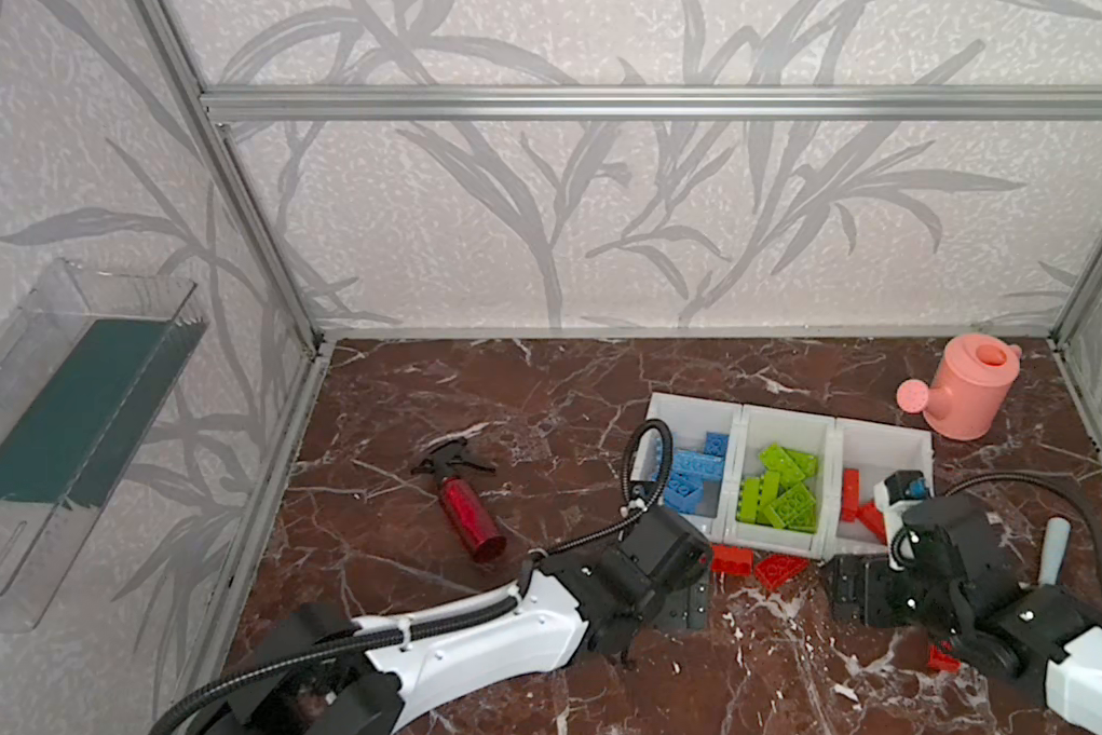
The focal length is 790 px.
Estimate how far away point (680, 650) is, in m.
0.916
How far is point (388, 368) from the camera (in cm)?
119.1
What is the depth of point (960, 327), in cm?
127.7
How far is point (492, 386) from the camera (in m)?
1.174
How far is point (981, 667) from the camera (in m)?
0.611
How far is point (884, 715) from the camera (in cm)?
86.8
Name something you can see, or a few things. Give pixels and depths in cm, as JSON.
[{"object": "green lego", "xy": [776, 458], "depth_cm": 105.8}, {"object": "green lego near bottle", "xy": [750, 489], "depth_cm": 101.3}, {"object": "green lego", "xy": [797, 508], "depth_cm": 98.2}, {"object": "red lego by bin", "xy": [773, 572], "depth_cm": 95.3}, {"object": "green lego", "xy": [771, 513], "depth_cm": 96.8}, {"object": "red lego", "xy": [851, 492], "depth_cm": 101.2}]
